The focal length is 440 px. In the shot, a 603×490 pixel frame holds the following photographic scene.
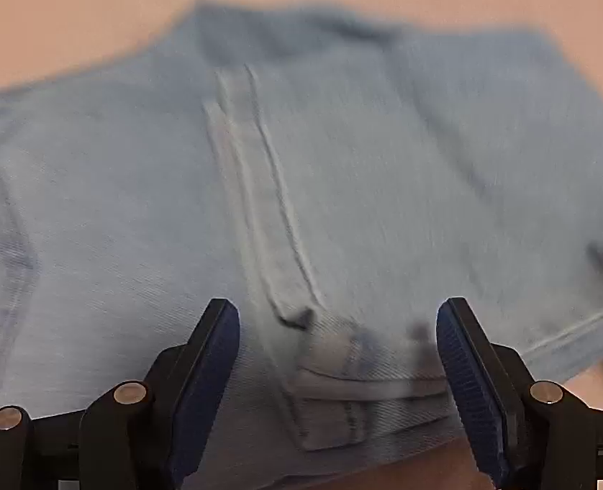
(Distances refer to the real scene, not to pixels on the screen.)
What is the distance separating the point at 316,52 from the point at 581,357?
0.179m

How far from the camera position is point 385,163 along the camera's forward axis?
17.5cm

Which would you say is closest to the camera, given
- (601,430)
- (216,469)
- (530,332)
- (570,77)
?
(601,430)

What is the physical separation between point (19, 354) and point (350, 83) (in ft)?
0.581

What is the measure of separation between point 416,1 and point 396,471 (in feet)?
0.863

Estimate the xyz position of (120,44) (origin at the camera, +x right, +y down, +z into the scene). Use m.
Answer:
(-0.099, -0.103, 0.205)

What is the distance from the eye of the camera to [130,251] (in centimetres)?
15.0

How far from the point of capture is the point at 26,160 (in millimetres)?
160

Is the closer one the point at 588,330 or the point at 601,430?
the point at 601,430

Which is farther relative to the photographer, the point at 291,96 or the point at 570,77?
the point at 570,77

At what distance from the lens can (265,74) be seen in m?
0.189

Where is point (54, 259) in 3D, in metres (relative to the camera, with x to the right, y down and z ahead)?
(-0.091, 0.008, 0.145)

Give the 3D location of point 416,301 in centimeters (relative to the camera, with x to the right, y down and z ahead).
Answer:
(3.9, 2.0, 14.8)

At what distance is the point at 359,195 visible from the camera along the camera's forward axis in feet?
0.548

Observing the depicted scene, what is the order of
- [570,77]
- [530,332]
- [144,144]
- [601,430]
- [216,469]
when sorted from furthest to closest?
[570,77] > [144,144] > [530,332] > [216,469] > [601,430]

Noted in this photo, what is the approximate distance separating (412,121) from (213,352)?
138 millimetres

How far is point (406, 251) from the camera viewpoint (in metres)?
0.158

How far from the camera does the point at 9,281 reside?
139 millimetres

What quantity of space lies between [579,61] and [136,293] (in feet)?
0.972

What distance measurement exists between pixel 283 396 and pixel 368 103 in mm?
128

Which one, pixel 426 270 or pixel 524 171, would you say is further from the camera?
pixel 524 171

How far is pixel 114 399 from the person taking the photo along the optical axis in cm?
7.6

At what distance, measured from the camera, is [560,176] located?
18.2 centimetres
